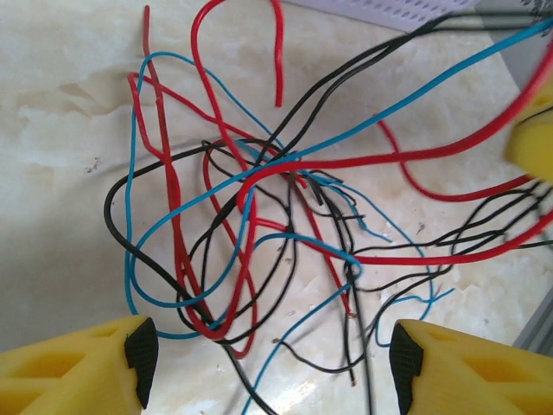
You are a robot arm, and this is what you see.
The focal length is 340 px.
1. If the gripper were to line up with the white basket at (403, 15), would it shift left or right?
right
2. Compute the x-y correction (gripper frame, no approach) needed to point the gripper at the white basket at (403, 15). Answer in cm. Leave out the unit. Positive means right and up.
[13.2, 10.0]
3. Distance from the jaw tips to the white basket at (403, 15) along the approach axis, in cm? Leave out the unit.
32.5
